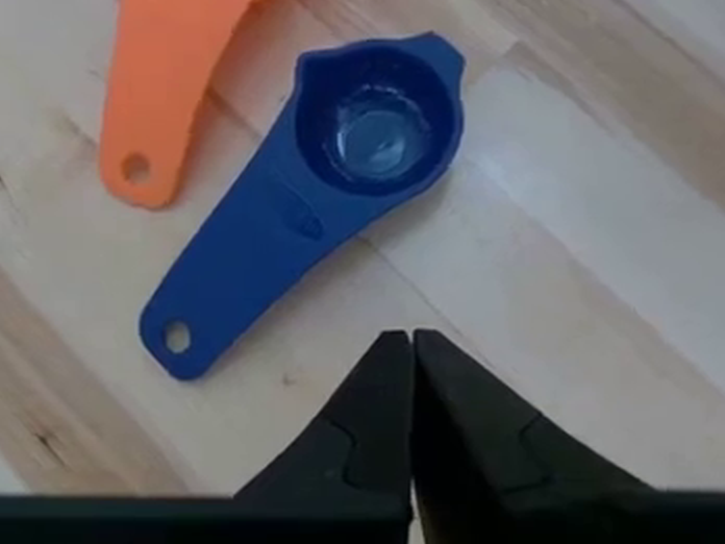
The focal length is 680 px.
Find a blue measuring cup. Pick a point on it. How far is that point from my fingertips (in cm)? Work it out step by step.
Where the fingertips would meet: pixel (410, 362), depth ≈ 10.9 cm
Blue measuring cup: pixel (359, 149), depth ≈ 22.5 cm
Forward = object depth − fingertip depth = 22.5 − 10.9 = 11.6 cm
Right of the fingertips ≈ -0.6 cm
Down from the fingertips ≈ -5.1 cm
Distance = √(forward² + right² + down²) = √(11.6² + (-0.6)² + (-5.1)²) = 12.7 cm
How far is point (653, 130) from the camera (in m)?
0.222
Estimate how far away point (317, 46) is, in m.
0.238
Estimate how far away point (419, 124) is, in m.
0.223
